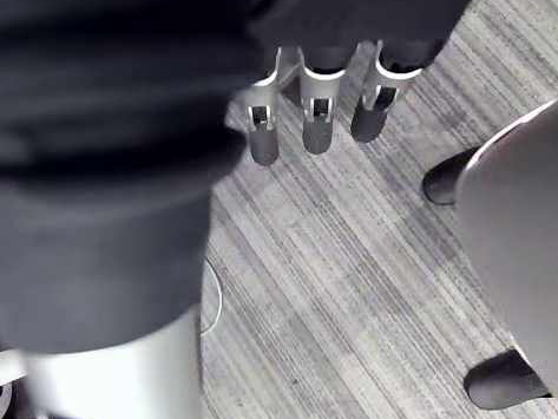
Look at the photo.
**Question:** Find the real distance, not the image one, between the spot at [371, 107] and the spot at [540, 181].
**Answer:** 3.2 inches

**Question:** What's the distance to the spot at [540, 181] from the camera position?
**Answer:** 6.2 inches

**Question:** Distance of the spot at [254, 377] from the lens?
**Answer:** 28.8 inches

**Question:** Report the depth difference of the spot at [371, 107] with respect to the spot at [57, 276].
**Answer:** 3.9 inches

